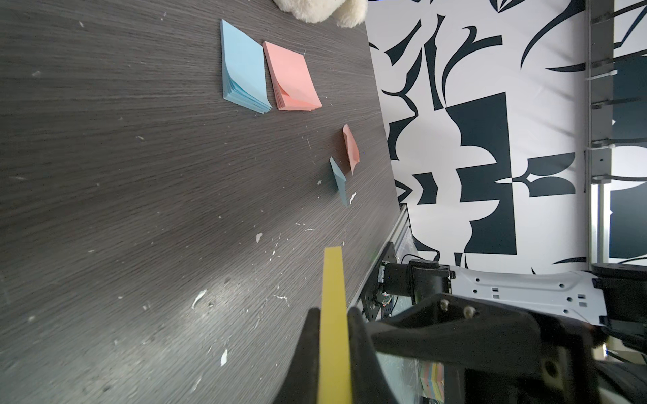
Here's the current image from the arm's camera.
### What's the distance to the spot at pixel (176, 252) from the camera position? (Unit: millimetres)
178 millimetres.

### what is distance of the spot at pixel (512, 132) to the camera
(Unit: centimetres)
56.5 centimetres.

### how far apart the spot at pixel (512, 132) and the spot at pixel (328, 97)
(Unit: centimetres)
48.8 centimetres.

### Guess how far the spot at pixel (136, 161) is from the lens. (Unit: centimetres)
16.1 centimetres.

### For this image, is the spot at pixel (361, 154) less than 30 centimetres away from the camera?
No.

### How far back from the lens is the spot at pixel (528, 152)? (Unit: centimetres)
56.2 centimetres.

